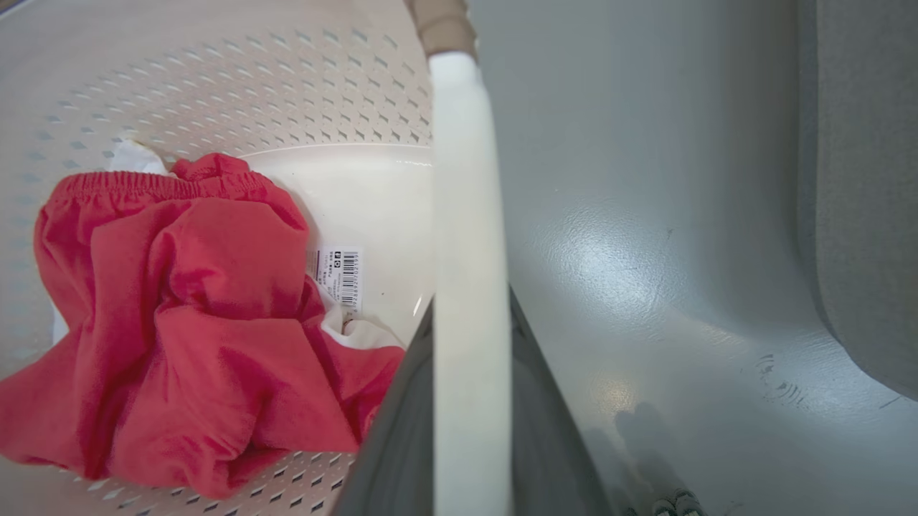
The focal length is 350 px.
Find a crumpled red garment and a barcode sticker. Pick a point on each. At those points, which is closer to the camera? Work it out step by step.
Crumpled red garment: pixel (186, 316), depth ≈ 14.7 cm
Barcode sticker: pixel (341, 276), depth ≈ 22.9 cm
Compare the depths: 14.7 < 22.9
Answer: crumpled red garment
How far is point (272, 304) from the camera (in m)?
0.179
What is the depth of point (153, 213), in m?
0.160
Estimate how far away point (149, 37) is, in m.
0.134
